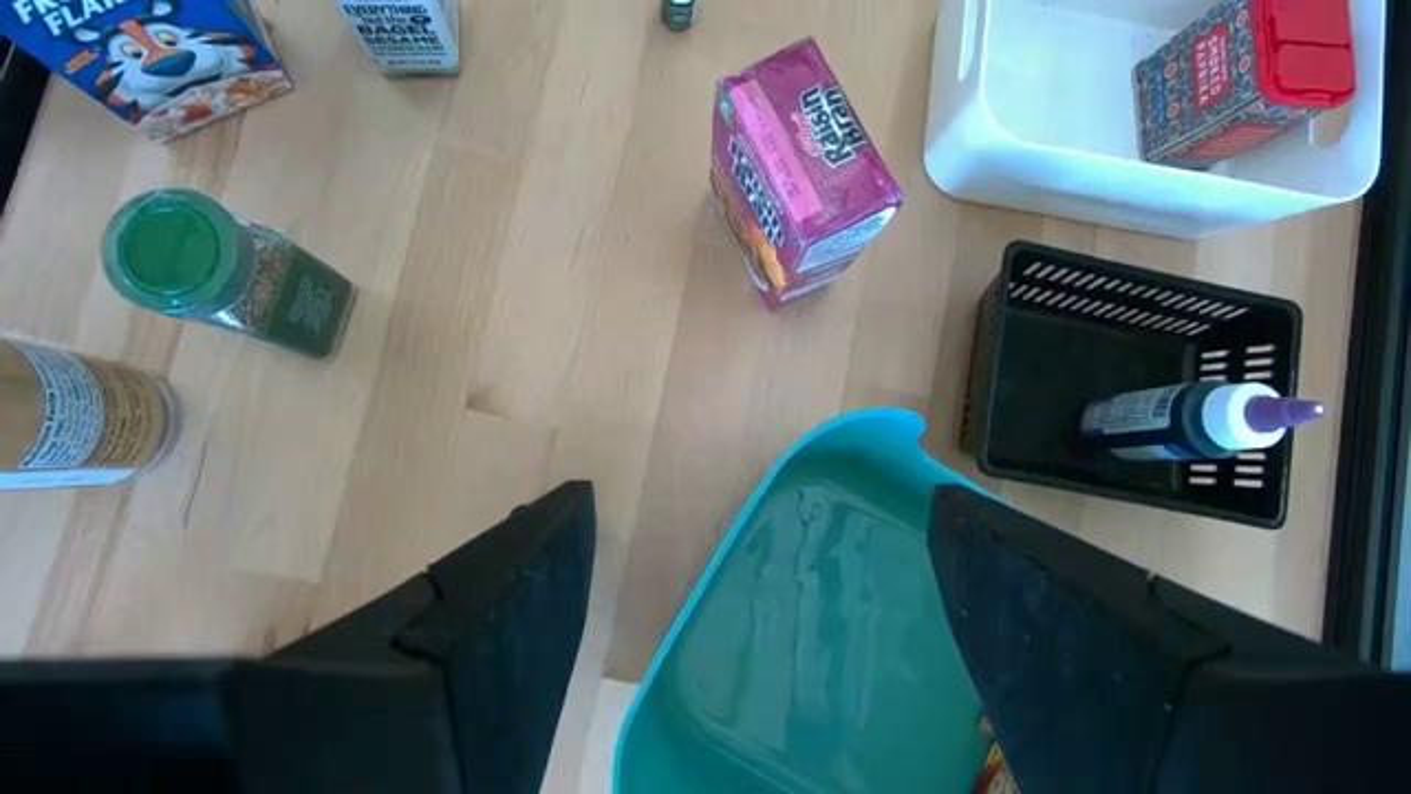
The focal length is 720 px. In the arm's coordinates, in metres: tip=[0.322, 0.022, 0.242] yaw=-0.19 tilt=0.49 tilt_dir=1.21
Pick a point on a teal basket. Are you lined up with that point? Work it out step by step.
Teal basket: at (816, 596)
Going straight down, the gripper lands at: (677, 495)
Offset right in the picture ≈ 0.071 m
Offset up in the picture ≈ -0.050 m
Picture right, in the arm's axes = (cos(yaw), sin(yaw)) = (cos(-0.19), sin(-0.19)) = (0.982, -0.189)
Picture up, in the arm's axes = (-sin(yaw), cos(yaw)) = (0.189, 0.982)
Move = offset right × picture right + offset up × picture up = 0.071 × (0.982, -0.189) + (-0.050) × (0.189, 0.982) = (0.060, -0.063) m
Goal = tip + move = (0.322, 0.022) + (0.060, -0.063) = (0.382, -0.041) m
Length of the move = √(0.060² + (-0.063)²) = 0.087 m
Lined up (within 0.02 m)? 0.087 ≥ 0.02, so no
